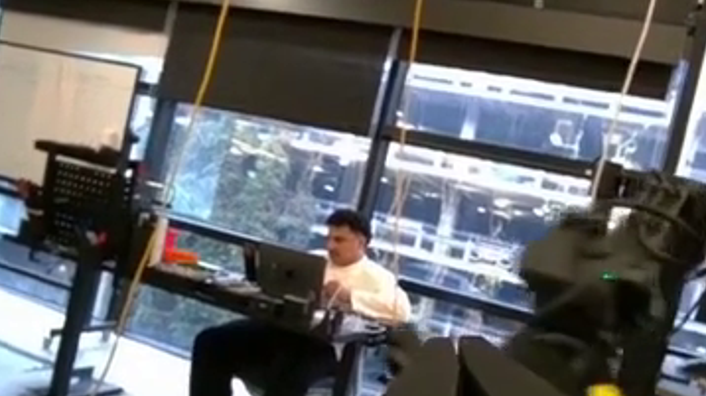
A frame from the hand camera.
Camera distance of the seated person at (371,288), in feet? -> 9.0 feet or so.
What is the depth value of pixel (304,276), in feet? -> Close to 7.6 feet.
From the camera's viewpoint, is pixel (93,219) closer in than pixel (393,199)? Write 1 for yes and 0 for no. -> 1
